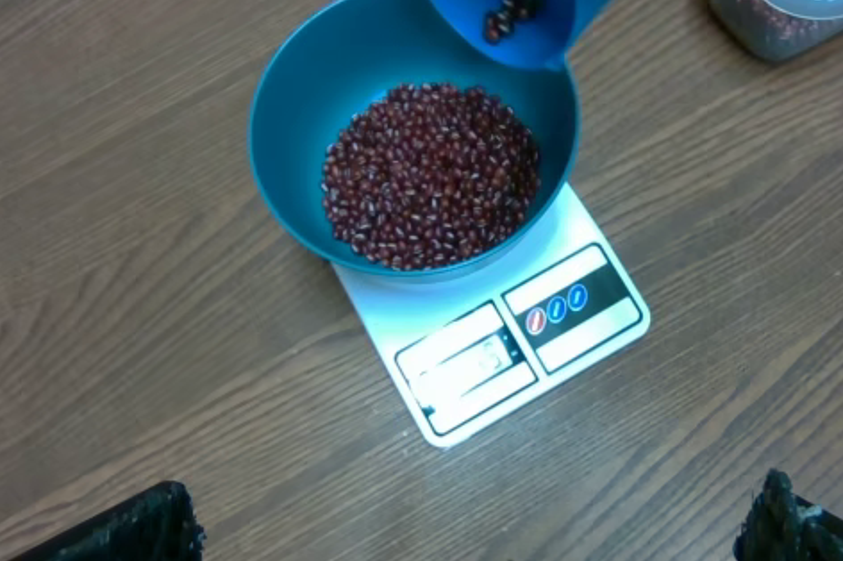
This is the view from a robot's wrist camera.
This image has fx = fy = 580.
**Question:** Gripper aimed at the bowl seen at (377, 41), within 4 cm?
**Answer:** no

**Question:** you're the gripper. is the white scale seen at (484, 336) less than 10 cm from your fingertips?
**Answer:** no

**Question:** Range to the bowl seen at (377, 41)?
**Answer:** 33.5 cm

